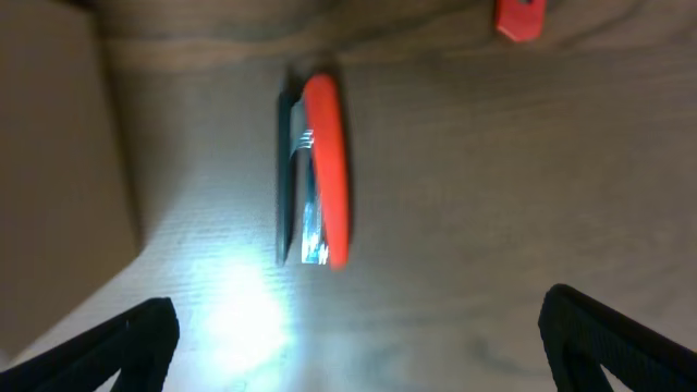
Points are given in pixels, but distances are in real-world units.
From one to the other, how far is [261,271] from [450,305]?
124 millimetres

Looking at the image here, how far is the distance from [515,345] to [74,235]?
10.54 inches

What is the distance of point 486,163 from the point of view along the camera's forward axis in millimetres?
211

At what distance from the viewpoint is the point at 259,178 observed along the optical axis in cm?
20.4

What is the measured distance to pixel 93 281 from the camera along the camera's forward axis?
0.17 meters

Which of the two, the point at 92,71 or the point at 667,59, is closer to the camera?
the point at 92,71

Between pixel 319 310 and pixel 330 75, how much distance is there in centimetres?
14.3

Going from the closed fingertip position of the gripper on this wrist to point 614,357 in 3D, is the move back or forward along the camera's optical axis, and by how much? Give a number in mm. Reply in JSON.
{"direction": "back", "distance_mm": 27}

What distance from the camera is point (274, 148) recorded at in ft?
0.66

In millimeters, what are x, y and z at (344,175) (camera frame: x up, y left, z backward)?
(10, 0, -187)

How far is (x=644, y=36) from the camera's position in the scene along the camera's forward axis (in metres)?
0.20

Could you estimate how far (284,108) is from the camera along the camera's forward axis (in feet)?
0.60

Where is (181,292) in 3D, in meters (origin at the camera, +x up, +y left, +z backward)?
(-0.060, 0.101, -0.217)

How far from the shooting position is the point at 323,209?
7.46 inches

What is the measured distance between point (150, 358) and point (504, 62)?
21.1 cm

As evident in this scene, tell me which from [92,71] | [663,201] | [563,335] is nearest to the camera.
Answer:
[563,335]

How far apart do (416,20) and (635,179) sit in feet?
0.56

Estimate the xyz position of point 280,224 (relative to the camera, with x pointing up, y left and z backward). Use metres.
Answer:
(-0.018, 0.038, -0.206)

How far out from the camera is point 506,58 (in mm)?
198

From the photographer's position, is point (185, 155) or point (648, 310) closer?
point (185, 155)

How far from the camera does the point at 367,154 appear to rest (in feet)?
0.67

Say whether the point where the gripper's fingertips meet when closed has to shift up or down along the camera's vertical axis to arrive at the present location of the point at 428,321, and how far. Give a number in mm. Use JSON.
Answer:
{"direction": "down", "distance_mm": 49}

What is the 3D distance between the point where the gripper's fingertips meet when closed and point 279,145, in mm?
119

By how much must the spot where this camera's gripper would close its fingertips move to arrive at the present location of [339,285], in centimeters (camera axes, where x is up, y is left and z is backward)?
(-2.3, 0.4, -12.8)

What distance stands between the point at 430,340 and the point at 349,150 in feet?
0.45

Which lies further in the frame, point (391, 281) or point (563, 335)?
point (391, 281)

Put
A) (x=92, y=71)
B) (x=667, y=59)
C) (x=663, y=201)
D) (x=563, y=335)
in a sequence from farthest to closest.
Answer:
(x=663, y=201), (x=667, y=59), (x=92, y=71), (x=563, y=335)
